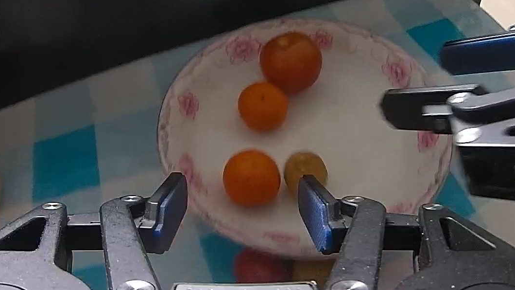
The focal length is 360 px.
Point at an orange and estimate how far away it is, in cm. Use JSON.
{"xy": [263, 104], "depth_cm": 22.7}
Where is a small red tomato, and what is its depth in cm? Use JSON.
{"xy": [252, 267], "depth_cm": 16.7}
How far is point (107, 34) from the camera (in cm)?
26.8
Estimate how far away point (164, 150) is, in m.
0.203
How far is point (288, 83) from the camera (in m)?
0.238
